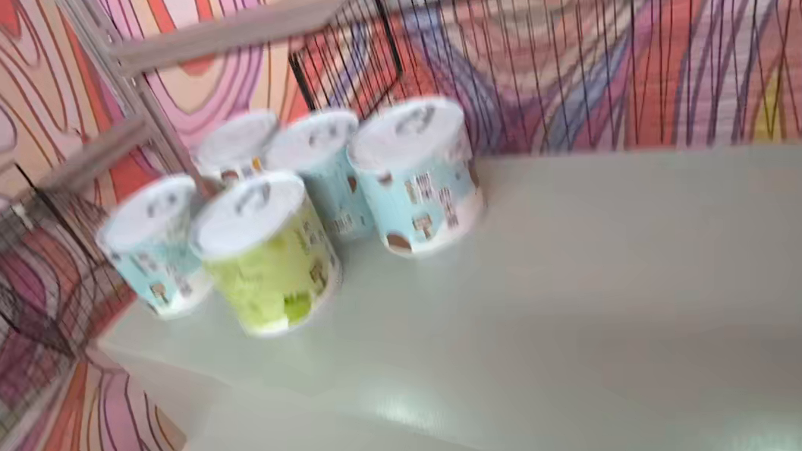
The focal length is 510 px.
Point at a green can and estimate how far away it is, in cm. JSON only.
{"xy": [259, 237], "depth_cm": 27.9}
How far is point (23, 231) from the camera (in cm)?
60.9
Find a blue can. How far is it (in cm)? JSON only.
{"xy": [410, 154], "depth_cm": 29.4}
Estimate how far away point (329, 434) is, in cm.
27.8
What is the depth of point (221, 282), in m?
0.297
